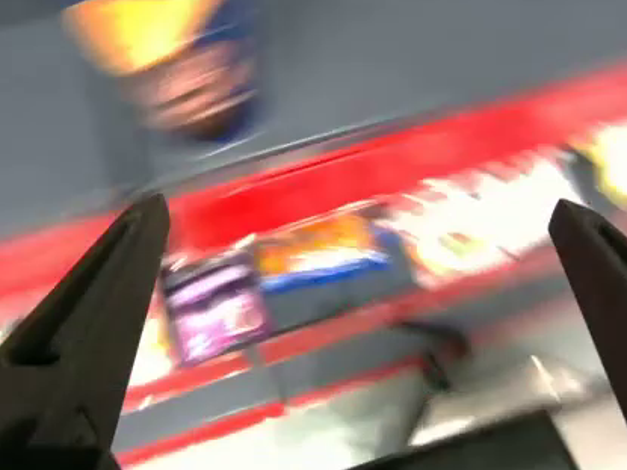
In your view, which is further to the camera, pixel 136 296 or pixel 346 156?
pixel 346 156

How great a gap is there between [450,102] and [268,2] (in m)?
0.124

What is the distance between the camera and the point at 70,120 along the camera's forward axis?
0.265 metres

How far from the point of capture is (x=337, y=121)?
0.259 metres

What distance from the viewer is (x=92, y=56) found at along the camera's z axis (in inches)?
11.11

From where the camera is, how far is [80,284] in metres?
0.095

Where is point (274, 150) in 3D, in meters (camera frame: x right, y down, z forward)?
(-0.020, -0.043, 0.253)

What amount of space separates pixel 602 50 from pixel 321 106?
0.163 meters

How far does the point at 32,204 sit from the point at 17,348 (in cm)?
18.9

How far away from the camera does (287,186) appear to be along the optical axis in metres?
0.253

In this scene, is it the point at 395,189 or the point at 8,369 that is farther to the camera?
the point at 395,189

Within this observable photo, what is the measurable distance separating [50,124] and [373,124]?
0.559 feet

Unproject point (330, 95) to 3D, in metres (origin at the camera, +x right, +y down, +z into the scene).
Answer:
(0.009, -0.074, 0.265)

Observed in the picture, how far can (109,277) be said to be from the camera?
3.81 inches

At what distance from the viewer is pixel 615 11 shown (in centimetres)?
28.7

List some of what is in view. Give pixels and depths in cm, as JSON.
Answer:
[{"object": "navy can", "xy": [169, 47], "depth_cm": 18.4}]

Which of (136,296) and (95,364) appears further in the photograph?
(136,296)

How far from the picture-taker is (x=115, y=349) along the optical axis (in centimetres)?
9.6
